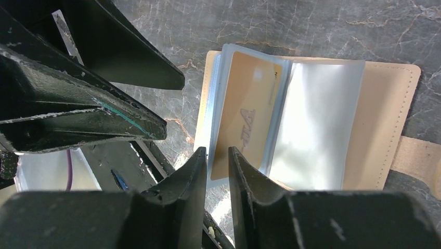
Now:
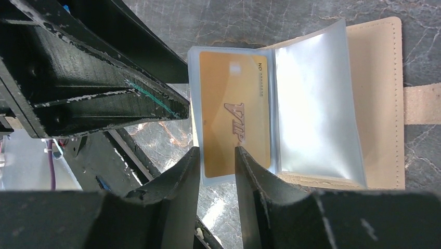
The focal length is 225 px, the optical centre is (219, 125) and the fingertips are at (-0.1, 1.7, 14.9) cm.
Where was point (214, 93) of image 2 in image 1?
[236, 97]
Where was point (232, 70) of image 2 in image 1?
[255, 76]
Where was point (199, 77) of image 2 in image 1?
[227, 78]
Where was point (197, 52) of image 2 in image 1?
[232, 51]
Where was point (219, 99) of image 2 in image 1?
[238, 104]
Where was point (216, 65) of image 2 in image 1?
[244, 68]
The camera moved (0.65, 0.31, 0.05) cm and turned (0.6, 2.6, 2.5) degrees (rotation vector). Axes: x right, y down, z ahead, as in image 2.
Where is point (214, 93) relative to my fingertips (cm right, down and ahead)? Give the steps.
In image 1: (236, 97)
Lens distortion: small
With the camera's turn undone = (236, 97) rotated by (-0.6, -2.6, -2.5) degrees = (225, 99)
Shift in x = 225 - 214 = 11 px
Pixels from centre = 225 - 219 = 6 px
Depth = (focal length * move right - pixels from centre * move ahead) / shift = (225 * 0.65 - 6 * 0.05) / 11 = (146.25 - 0.3) / 11 = 145.95 / 11 = 13.3 cm
Right of the camera = (x - centre x) * depth / focal length = (214 - 219) * 13.3 / 225 = -0.3 cm
Down from the camera = (y - centre y) * depth / focal length = (93 - 125) * 13.3 / 225 = -1.9 cm
Offset = (right, down, depth) - fingertips = (-0.3, -1.9, 13.3) - (-0.1, 1.7, 14.9) = (-0.2, -3.6, -1.6) cm
Between the fingers? no
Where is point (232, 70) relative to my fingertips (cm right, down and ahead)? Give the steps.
In image 1: (255, 76)
Lens distortion: small
With the camera's turn undone = (255, 76) rotated by (-0.6, -2.6, -2.5) degrees = (242, 77)
Shift in x = 242 - 232 = 10 px
Pixels from centre = 242 - 219 = 23 px
Depth = (focal length * move right - pixels from centre * move ahead) / shift = (225 * 0.65 - 23 * 0.05) / 10 = (146.25 - 1.15) / 10 = 145.1 / 10 = 14.5 cm
Right of the camera = (x - centre x) * depth / focal length = (232 - 219) * 14.5 / 225 = 0.8 cm
Down from the camera = (y - centre y) * depth / focal length = (70 - 125) * 14.5 / 225 = -3.5 cm
Offset = (right, down, depth) - fingertips = (0.8, -3.5, 14.5) - (-0.1, 1.7, 14.9) = (0.9, -5.2, -0.4) cm
Between the fingers? no
